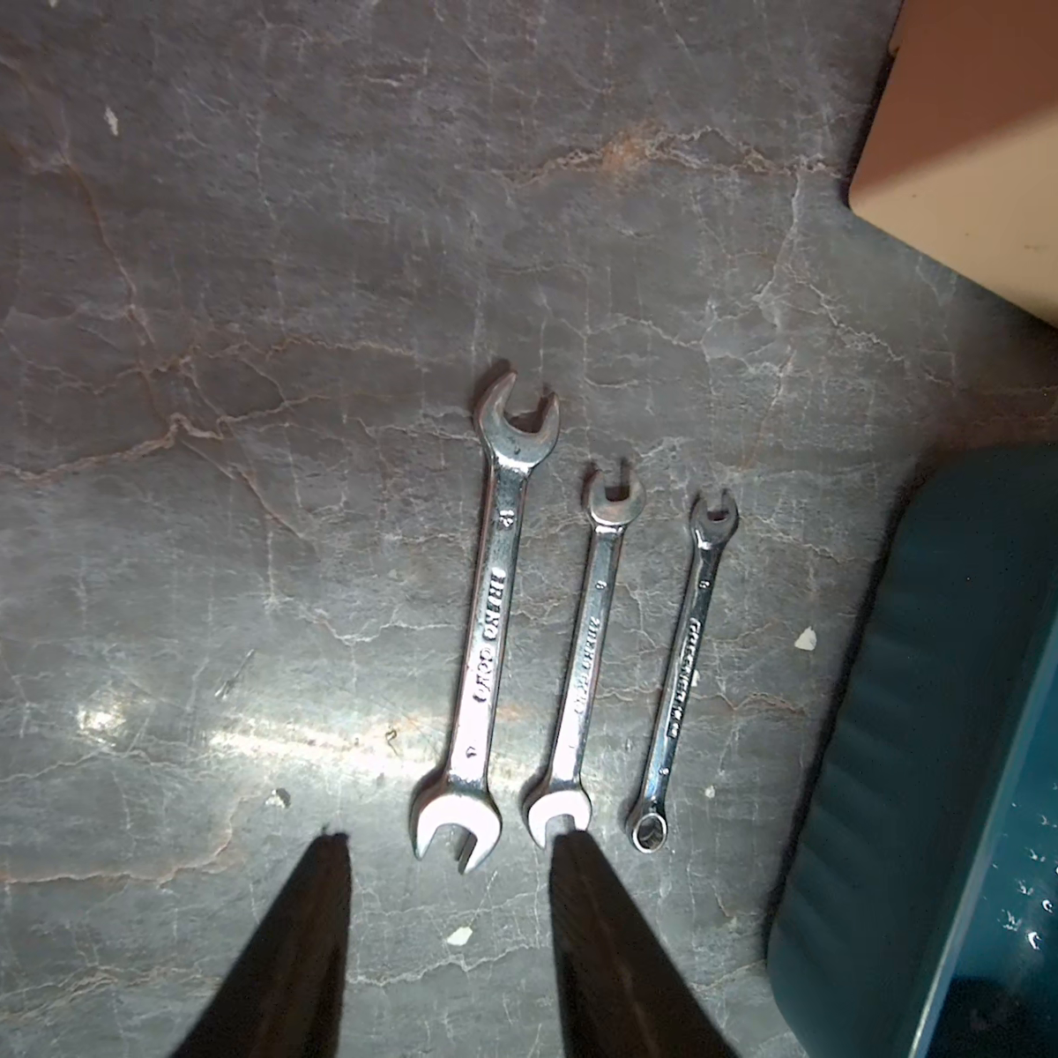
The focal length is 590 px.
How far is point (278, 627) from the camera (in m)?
0.178
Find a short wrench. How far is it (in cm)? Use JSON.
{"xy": [559, 795], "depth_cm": 20.1}
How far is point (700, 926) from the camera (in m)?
0.226
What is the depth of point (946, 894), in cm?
16.2
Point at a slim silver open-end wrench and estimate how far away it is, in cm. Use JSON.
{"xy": [453, 799], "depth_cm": 19.5}
